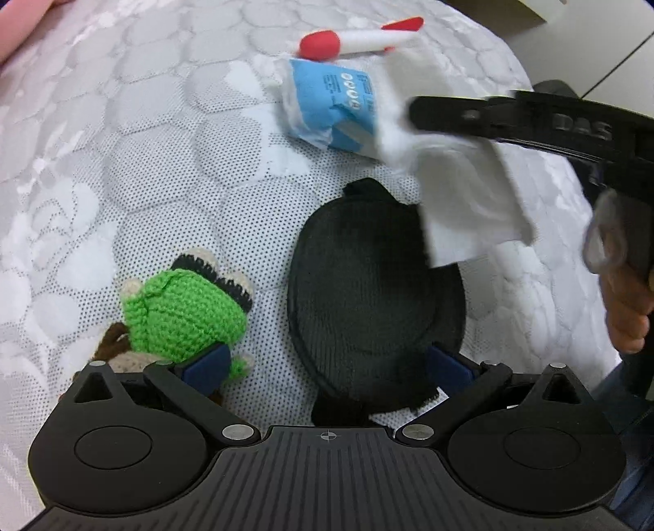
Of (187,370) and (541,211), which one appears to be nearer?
(187,370)

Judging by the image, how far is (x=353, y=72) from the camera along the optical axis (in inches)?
7.95

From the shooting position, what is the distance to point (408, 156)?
0.15 m

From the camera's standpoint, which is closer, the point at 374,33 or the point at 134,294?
the point at 134,294

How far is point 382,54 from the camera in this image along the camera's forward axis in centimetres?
30.4

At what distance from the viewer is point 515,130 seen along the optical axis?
0.312 feet

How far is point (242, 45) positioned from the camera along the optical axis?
0.809ft

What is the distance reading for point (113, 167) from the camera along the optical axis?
0.574 feet

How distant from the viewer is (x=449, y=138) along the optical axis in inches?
5.34

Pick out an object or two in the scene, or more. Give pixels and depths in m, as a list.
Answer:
- mattress (142, 172): 0.182 m

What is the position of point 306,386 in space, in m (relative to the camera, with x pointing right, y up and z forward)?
(-0.014, -0.068, 0.176)

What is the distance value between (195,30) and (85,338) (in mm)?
328

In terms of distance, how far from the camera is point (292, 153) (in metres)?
0.22

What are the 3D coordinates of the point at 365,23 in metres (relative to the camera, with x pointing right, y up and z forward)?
(0.050, 0.354, 0.327)

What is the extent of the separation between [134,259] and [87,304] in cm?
4.4

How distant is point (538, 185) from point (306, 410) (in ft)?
1.24

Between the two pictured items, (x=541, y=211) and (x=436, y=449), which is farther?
(x=541, y=211)

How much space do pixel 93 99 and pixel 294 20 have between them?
0.843ft
